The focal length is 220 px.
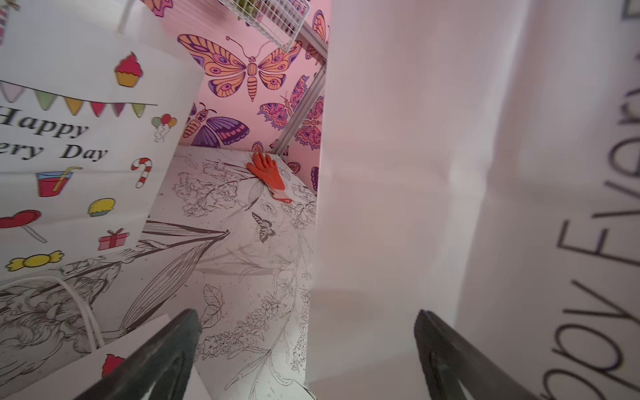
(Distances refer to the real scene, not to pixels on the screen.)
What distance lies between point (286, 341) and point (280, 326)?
2.3 cm

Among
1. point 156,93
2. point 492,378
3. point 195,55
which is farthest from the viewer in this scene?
point 195,55

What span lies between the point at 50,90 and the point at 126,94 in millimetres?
45

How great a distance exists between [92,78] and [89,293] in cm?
23.6

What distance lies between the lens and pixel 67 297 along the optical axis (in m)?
0.253

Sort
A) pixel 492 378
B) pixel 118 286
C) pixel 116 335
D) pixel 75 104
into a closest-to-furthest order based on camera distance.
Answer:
pixel 492 378 < pixel 75 104 < pixel 116 335 < pixel 118 286

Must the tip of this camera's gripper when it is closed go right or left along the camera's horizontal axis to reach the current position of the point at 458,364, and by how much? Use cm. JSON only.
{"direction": "right", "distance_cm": 4.6}

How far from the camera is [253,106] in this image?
716mm

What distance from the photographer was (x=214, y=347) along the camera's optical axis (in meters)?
0.303

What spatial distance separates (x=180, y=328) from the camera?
0.272ft

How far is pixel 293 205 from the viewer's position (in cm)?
70.5

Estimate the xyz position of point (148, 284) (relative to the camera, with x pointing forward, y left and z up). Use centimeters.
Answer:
(31.1, 22.3, -11.5)

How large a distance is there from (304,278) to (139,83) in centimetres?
42.9

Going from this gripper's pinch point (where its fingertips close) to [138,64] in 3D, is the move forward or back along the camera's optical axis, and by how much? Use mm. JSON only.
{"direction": "forward", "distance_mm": 90}

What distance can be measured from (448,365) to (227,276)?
379 mm

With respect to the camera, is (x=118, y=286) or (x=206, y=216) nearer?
(x=118, y=286)

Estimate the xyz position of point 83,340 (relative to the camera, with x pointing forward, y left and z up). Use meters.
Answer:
(0.237, 0.239, -0.144)

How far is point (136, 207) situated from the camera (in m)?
0.285

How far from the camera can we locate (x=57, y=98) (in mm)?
165

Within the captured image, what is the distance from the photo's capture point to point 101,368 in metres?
0.230

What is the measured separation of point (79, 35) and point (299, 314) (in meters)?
0.438

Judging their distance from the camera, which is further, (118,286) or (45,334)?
(118,286)

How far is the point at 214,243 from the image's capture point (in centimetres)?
42.7

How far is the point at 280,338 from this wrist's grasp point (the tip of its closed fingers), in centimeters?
32.5

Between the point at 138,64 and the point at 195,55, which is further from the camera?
the point at 195,55

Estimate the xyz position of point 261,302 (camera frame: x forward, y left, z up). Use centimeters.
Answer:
(39.6, 8.4, -17.5)

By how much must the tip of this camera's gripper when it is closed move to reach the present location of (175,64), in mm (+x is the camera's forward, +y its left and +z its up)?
(108, 122, 162)
